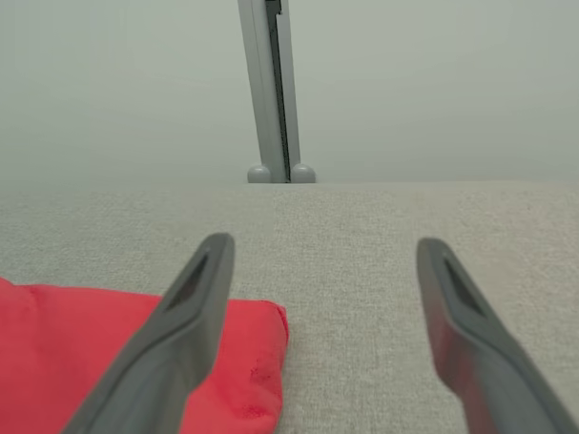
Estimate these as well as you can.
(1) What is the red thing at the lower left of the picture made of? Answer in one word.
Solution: Fabric
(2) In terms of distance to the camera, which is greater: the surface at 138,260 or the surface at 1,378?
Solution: surface at 138,260
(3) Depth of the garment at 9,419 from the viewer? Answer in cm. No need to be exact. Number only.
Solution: 21
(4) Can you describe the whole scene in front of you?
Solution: My two grey gripper fingers reach in from the bottom of the view over a light grey, speckled surface. A piece of red fabric lies at the lower left, partly behind the left finger. In the background there is a pale, plain wall-like surface and a grey metal upright with two rounded feet at its base.
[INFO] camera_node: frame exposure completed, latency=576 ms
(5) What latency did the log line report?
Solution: The log line reported a latency of 576 ms.
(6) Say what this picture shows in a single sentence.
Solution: A pair of grey gripper fingers is held open above a speckled grey surface with a piece of red cloth on the left and a metal post standing at the back.
